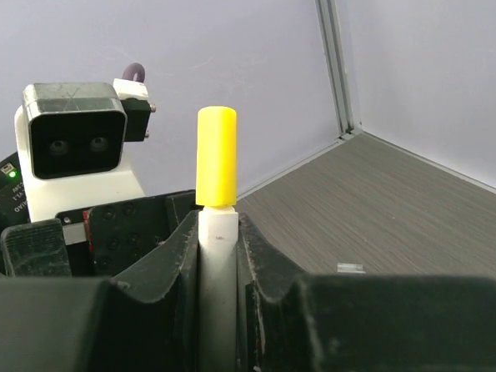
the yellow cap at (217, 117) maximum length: 0.03 m
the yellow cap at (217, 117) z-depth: 0.11 m
